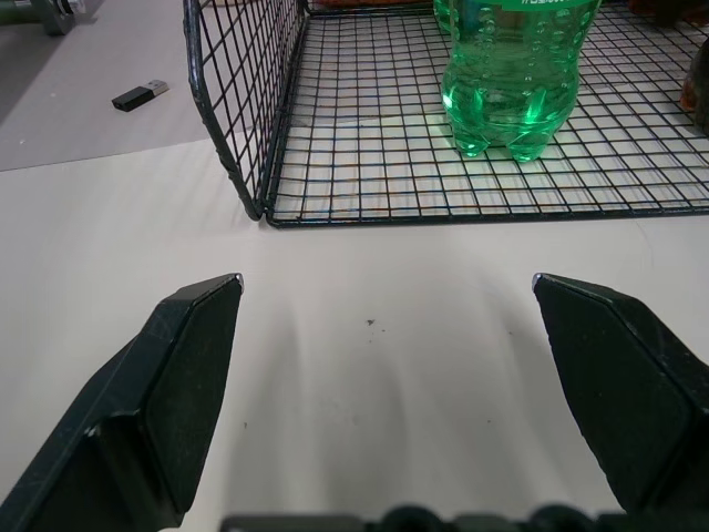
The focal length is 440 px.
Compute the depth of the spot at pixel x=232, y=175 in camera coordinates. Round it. ~16 cm
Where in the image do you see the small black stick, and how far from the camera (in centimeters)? x=140, y=95, 29 cm
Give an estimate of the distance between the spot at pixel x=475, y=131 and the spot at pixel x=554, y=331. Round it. ~13 cm
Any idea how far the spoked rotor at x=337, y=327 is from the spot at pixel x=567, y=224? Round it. not in the image
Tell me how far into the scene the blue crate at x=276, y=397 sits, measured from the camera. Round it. no blue crate in this image
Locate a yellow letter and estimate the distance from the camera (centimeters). can't see any yellow letter
